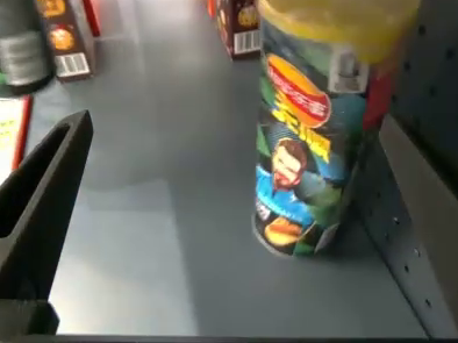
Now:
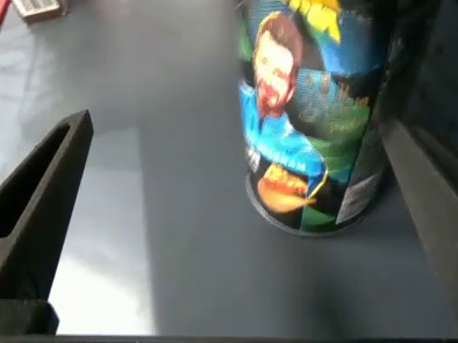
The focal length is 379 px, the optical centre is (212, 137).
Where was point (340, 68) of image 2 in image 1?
[328, 175]
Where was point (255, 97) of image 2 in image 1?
[270, 177]
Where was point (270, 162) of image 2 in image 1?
[277, 215]
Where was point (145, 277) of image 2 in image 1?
[183, 290]
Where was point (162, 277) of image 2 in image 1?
[194, 290]
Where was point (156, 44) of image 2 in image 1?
[172, 110]
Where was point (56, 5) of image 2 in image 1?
[87, 69]
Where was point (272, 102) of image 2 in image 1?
[283, 183]
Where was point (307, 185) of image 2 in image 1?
[301, 229]
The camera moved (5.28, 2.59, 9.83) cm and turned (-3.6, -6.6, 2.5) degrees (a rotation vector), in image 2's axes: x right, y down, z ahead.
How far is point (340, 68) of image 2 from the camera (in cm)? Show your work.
Same point in image 1: (328, 175)
Lens distortion: small
With the camera's turn undone = (328, 175) rotated by (3.6, 6.6, -2.5) degrees = (378, 146)
Shift in y = 146 − 68 = 78 px
Pixels from centre = 146 − 137 = 9 px
Depth = (focal length × move down − pixels from centre × move ahead) ÷ shift = (379 × 2.59 − 9 × 9.83) ÷ 78 = (981.61 − 88.47) ÷ 78 = 893.14 ÷ 78 = 11.5 cm
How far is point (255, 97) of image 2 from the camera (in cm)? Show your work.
Same point in image 1: (270, 177)
Lens distortion: small
With the camera's turn undone = (270, 177) rotated by (3.6, 6.6, -2.5) degrees = (317, 150)
Shift in x = 317 − 255 = 62 px
Pixels from centre = 317 − 212 = 105 px
Depth = (focal length × move right − pixels from centre × move ahead) ÷ shift = (379 × 5.28 − 105 × 9.83) ÷ 62 = (2001.12 − 1032.15) ÷ 62 = 968.97 ÷ 62 = 15.6 cm
